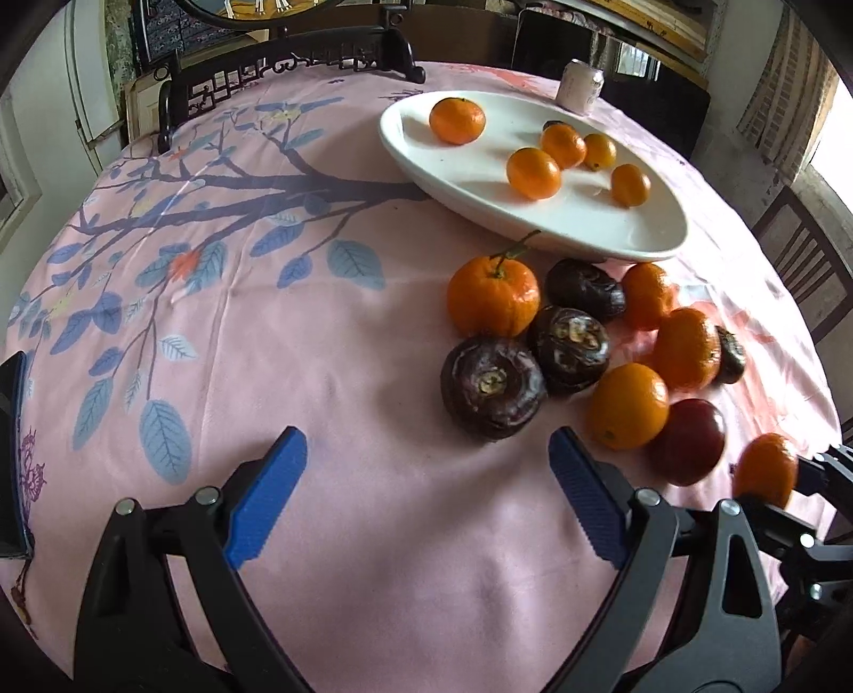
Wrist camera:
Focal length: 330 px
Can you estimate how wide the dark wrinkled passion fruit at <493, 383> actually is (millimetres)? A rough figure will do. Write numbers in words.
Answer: thirty-nine millimetres
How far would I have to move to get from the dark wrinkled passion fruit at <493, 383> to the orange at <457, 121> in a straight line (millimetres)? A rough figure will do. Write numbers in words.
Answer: two hundred ten millimetres
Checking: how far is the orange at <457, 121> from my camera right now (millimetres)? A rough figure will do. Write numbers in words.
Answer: two hundred fifteen millimetres
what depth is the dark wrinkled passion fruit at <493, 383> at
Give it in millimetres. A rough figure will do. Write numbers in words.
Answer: one hundred nineteen millimetres
